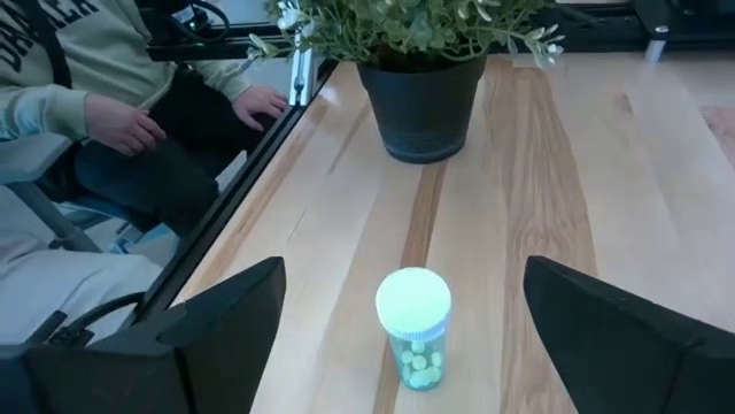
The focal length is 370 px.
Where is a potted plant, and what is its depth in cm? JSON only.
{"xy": [417, 41], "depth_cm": 16.3}
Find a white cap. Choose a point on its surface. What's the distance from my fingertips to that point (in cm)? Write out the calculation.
Where the fingertips would meet: at (408, 273), depth ~ 10.9 cm
White cap: at (415, 297), depth ~ 13.0 cm
Ahead = object depth - fingertip depth = 13.0 - 10.9 = 2.1 cm
Right of the fingertips ~ 0.4 cm
Down from the fingertips ~ 1.2 cm
Straight-line distance = sqrt(ahead**2 + right**2 + down**2) = sqrt(2.1**2 + 0.4**2 + 1.2**2) = 2.5 cm
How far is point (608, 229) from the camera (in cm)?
21.3
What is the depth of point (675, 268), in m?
0.190
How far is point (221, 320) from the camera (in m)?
0.070
